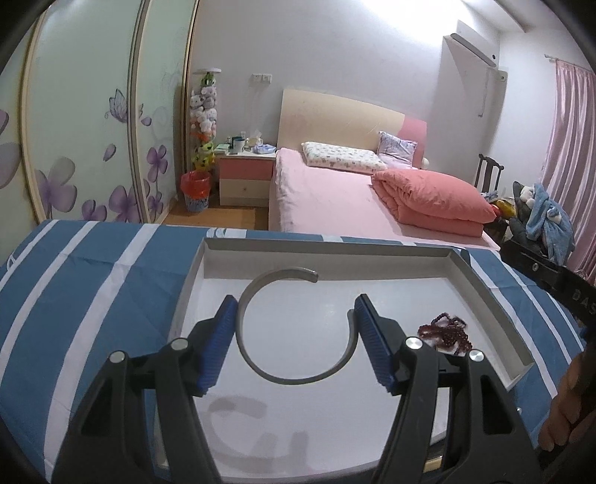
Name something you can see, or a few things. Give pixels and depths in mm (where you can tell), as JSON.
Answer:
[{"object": "white tray", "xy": [397, 298], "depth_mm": 232}, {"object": "striped cloth", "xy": [92, 283]}, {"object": "grey open bangle", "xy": [294, 327]}]

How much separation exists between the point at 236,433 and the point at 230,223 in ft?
5.52

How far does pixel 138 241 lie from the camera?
0.25 m

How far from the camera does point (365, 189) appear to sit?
141.4cm

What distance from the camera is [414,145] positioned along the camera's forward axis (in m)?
1.93

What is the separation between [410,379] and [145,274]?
25.3 cm

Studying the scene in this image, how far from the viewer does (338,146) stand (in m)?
1.88

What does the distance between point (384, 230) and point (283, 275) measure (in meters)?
0.99

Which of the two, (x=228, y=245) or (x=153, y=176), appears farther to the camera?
(x=153, y=176)

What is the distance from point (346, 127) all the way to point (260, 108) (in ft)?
2.59

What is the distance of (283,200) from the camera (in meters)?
1.17

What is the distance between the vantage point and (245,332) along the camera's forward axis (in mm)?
177

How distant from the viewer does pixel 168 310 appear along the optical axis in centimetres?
18.0

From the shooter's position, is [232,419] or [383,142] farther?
[383,142]

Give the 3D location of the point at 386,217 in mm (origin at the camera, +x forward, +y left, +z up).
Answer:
(1137, -472, 134)

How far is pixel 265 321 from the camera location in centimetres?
19.0

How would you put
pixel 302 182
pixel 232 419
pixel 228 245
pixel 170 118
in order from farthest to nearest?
1. pixel 170 118
2. pixel 302 182
3. pixel 228 245
4. pixel 232 419

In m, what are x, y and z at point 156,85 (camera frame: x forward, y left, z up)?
(1.060, 0.962, 1.074)
